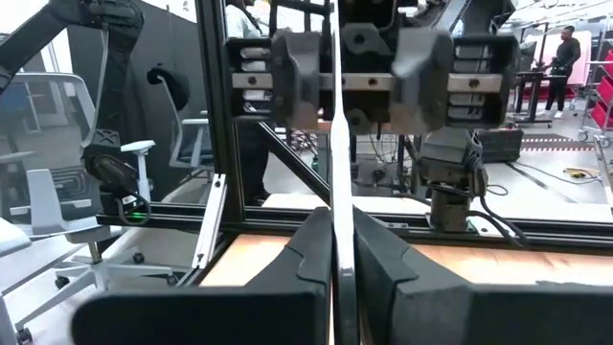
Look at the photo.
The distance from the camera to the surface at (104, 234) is 1.5 meters.
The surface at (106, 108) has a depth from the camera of 0.6 meters.
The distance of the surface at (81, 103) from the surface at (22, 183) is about 0.4 meters.
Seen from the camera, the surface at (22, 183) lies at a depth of 1.2 meters.
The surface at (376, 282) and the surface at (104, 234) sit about 1.8 meters from each other.
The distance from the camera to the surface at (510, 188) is 2.9 meters.
